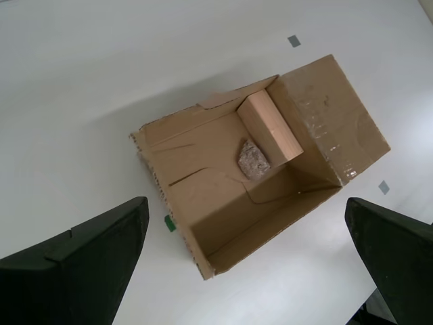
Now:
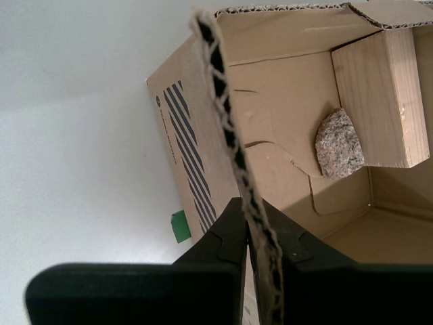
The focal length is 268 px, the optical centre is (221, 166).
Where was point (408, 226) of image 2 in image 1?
[311, 196]
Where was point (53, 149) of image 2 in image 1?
[100, 194]
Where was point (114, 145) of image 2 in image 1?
[126, 187]
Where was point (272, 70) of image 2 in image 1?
[201, 131]
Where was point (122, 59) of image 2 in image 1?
[123, 148]
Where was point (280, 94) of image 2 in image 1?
[209, 142]
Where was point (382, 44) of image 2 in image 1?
[249, 102]
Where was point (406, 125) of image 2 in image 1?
[278, 138]
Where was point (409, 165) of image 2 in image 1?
[288, 159]
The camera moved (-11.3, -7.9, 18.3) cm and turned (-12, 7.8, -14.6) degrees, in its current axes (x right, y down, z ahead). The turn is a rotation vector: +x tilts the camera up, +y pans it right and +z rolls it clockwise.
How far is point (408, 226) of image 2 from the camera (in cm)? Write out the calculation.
Match in image 1: (311, 196)
Lens distortion: small
Corrected for the turn = (311, 196) rotated by (12, -7.8, 14.6) degrees = (269, 156)
Parallax in x = 269 − 408 = -139 px
Pixels from centre = 269 − 221 = 48 px
Depth = (focal length × move right − pixels from centre × move ahead) / parallax = (268 × (-11.3) − 48 × 18.3) / (-139) = (-3028.4 − 878.4) / (-139) = -3906.8 / (-139) = 28.1 cm
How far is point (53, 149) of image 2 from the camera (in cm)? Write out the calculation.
Match in image 1: (100, 194)
Lens distortion: small
Corrected for the turn = (100, 194) rotated by (12, -7.8, 14.6) degrees = (55, 99)
Parallax in y = 99 − 149 = -50 px
Pixels from centre = 99 − 166 = -67 px
Depth = (focal length × move down − pixels from centre × move ahead) / parallax = (268 × (-7.9) − (-67) × 18.3) / (-50) = (-2117.2 − (-1226.1)) / (-50) = -891.1 / (-50) = 17.8 cm
